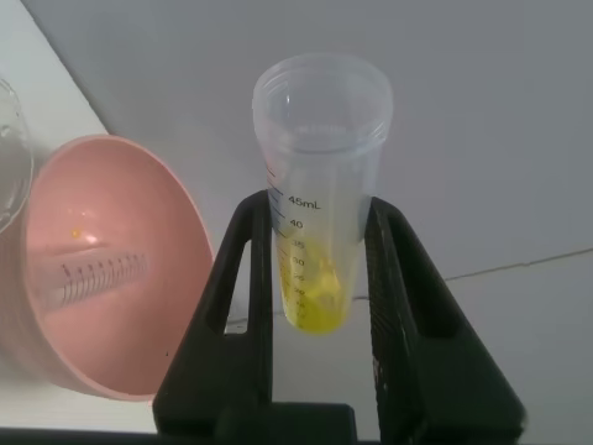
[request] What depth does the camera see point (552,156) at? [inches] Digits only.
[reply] 12.2
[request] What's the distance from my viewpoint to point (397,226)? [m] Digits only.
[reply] 0.108
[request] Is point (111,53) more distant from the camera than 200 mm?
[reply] Yep
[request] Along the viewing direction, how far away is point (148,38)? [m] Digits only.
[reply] 0.288
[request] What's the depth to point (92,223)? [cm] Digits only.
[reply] 25.4
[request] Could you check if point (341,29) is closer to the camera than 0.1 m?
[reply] Nope
